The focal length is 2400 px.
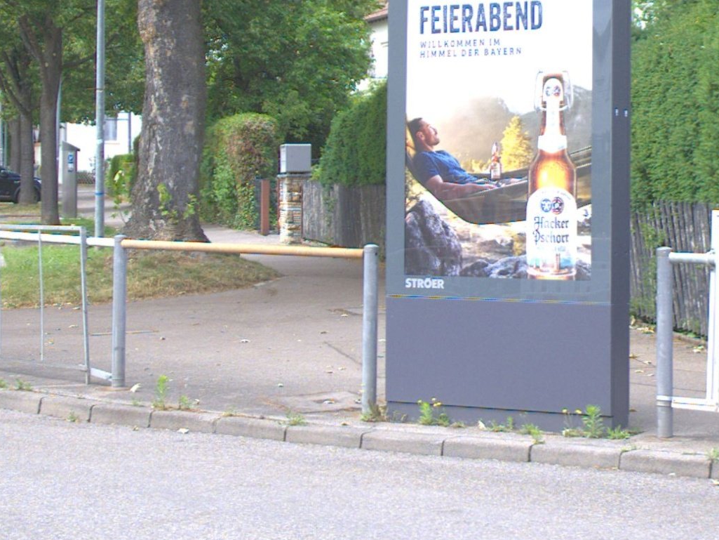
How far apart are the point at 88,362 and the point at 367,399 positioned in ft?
10.2

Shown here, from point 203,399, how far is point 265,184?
3087cm

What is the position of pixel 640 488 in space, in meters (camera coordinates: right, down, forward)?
(1.26, 0.97, 10.74)

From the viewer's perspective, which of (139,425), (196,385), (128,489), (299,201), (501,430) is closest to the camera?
(128,489)

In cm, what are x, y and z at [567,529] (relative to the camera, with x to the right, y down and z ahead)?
(84, 104, 971)

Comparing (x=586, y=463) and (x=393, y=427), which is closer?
(x=586, y=463)

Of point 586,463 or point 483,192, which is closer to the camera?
point 586,463

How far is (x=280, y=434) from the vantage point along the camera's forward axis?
12.6m

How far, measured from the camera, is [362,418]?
42.0 ft

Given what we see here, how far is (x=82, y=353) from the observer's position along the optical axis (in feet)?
54.8

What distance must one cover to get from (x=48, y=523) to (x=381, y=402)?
3.14 metres

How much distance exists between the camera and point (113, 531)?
9.72 meters

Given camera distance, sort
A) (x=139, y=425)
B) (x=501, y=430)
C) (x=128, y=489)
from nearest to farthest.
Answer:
1. (x=128, y=489)
2. (x=501, y=430)
3. (x=139, y=425)

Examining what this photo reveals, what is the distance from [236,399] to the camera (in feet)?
44.7

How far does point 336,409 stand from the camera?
519 inches

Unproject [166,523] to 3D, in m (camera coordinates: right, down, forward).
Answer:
(-0.80, 1.04, 9.98)

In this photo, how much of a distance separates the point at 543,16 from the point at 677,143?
510cm

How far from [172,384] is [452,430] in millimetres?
1941

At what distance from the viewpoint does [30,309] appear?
22254 mm

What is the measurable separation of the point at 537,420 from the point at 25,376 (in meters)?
4.17

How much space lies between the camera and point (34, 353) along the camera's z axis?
16.8 meters

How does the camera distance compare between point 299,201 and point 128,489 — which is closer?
point 128,489

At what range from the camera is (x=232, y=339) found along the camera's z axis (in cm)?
1753
